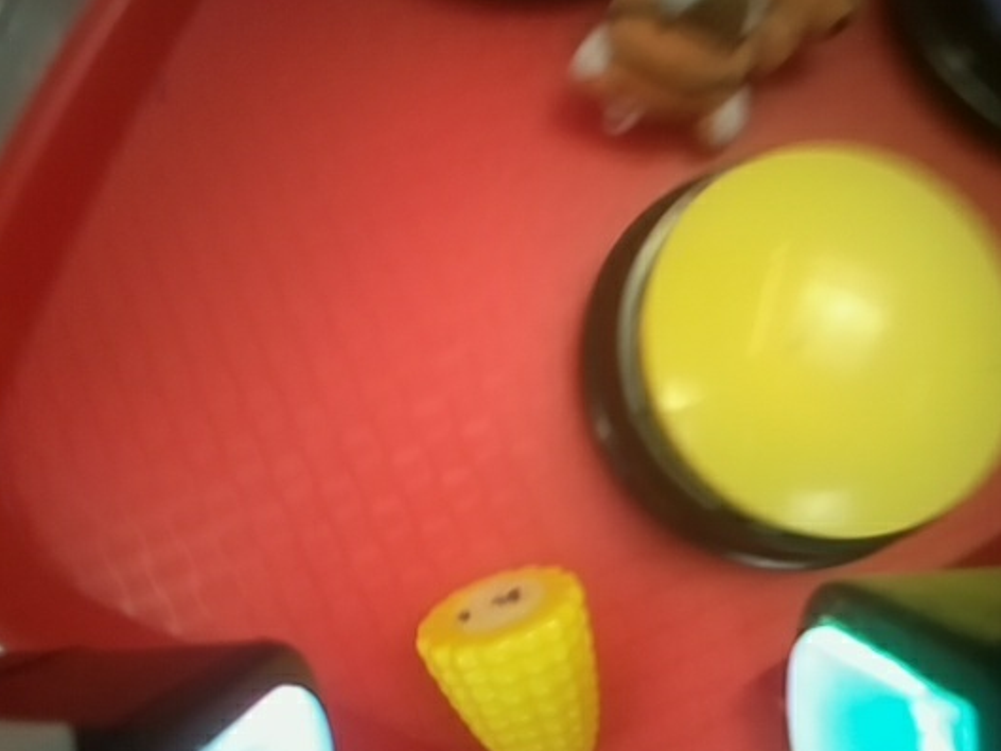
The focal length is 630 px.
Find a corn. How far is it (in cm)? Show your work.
Pixel: (517, 674)
Opposite edges: (464, 723), (594, 634)
Size in the image = sqrt((594 - 464)^2 + (723 - 634)^2) = 158 px
Real size ≈ 2.8 cm
Distance = focal length * real size / size in the image = 630 * 2.8 / 158 = 11.2 cm
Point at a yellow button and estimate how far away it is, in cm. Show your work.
Pixel: (827, 341)
Opposite edges: (695, 197), (973, 489)
Size in the image = sqrt((973 - 695)^2 + (489 - 197)^2) = 403 px
Real size ≈ 7.1 cm
Distance = focal length * real size / size in the image = 630 * 7.1 / 403 = 11.1 cm
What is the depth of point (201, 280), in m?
0.134
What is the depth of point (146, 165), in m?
0.134
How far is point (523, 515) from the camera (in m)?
0.135
